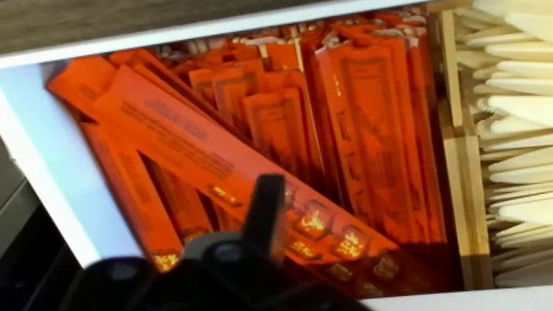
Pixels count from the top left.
I want to know how far point (438,135) is from the camera. [inches] Leave out the unit.
Answer: 12.3
Depth to point (404,281), please. [inches] Leave out the unit.
Answer: 14.0
How far back from the lens is point (377,267)? [inches] Leave out the unit.
Answer: 13.8
Does point (261,221) sit beyond the 10 inches mark from the camera? Answer yes or no.
Answer: No
Compute the depth of point (399,44) in camera coordinates. [inches] Leave out the unit.
Answer: 10.7
Quick one: depth of point (333,164)? [inches] Leave out the unit.
Answer: 13.0
